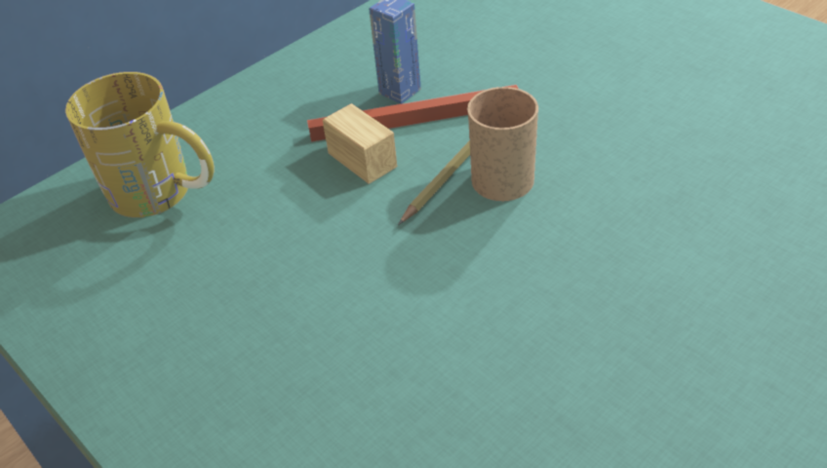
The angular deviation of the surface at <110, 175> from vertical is 2 deg.
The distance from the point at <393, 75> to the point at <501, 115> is 131 millimetres.
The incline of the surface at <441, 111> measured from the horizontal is 90 deg.
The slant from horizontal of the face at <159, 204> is 86 deg.
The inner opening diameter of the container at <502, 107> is 51 millimetres.
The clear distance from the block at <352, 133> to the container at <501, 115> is 65 millimetres.
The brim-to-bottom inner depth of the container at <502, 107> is 72 millimetres.
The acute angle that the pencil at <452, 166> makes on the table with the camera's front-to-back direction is 38 deg.
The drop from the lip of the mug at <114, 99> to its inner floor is 88 millimetres.
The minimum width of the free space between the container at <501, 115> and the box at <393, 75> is 115 millimetres.
